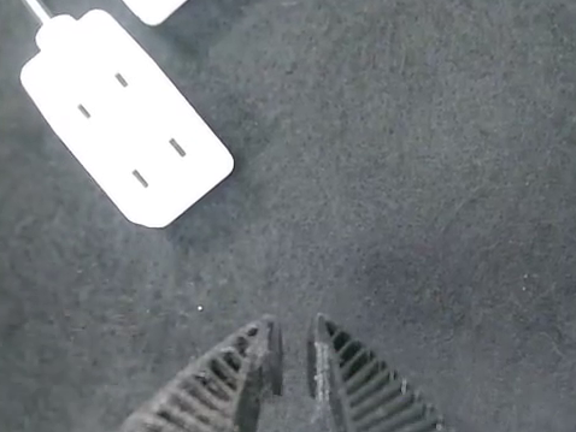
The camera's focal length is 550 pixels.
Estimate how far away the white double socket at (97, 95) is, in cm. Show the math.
Physical size ≈ 3.1 cm
Edges: (55, 131), (147, 54)
Apparent size = √((147 - 55)² + (131 - 54)²) = 120 px
Depth = focal length × physical size / apparent size = 550 × 3.1 / 120 = 14.2 cm
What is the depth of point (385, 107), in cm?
15.3
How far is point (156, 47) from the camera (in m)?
0.15
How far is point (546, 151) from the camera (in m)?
0.15
